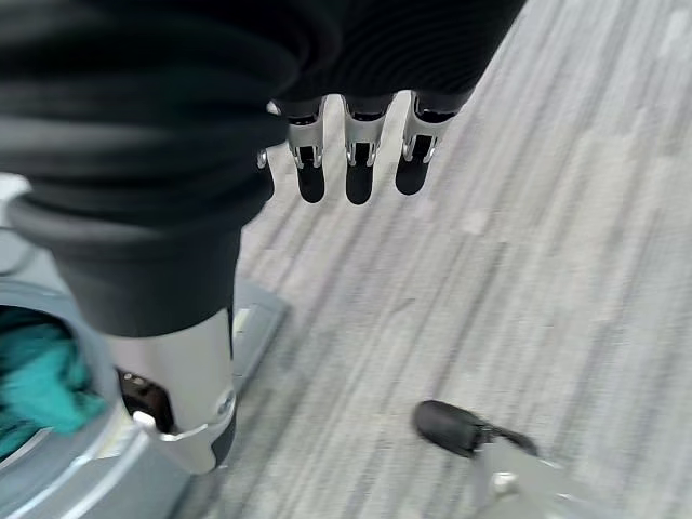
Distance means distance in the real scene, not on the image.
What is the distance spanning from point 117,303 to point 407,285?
0.62 metres

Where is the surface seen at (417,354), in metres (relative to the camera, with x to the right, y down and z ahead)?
(0.158, 0.140, 0.610)

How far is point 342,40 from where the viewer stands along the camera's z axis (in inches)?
2.71

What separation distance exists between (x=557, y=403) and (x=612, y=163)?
423 mm

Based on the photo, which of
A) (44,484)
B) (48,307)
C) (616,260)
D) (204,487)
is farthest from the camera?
(204,487)

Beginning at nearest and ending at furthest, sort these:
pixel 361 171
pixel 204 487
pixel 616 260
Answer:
pixel 361 171, pixel 616 260, pixel 204 487

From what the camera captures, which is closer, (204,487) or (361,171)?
(361,171)

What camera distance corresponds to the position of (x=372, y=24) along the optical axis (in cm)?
6.8

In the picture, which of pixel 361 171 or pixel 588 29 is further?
pixel 588 29

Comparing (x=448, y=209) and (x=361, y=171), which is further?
(x=448, y=209)

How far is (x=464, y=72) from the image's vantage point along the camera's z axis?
8.6 centimetres

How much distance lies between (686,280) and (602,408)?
0.754 feet

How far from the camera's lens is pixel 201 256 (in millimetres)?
69

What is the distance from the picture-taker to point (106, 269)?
6.3 cm

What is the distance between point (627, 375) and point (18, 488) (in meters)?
0.85

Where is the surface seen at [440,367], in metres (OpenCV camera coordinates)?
(0.192, 0.158, 0.589)

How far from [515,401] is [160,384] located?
587 millimetres

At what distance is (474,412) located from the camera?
1.801 ft

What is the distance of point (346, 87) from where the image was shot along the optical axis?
8.4 centimetres

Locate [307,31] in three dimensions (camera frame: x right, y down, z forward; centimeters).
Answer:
(-0.4, -4.4, 6.2)

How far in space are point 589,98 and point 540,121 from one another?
0.09 meters

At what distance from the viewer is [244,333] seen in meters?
0.66

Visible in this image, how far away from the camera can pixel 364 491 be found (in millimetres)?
567
